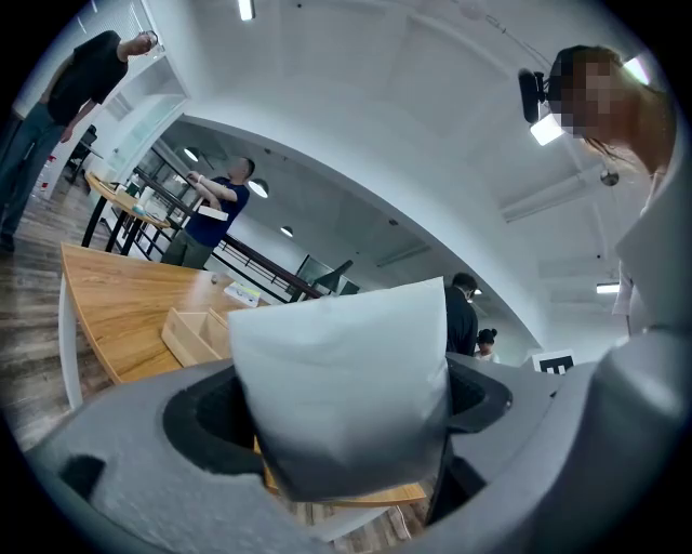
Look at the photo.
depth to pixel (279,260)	5.97 metres
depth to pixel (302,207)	5.49 metres
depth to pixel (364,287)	6.51 metres
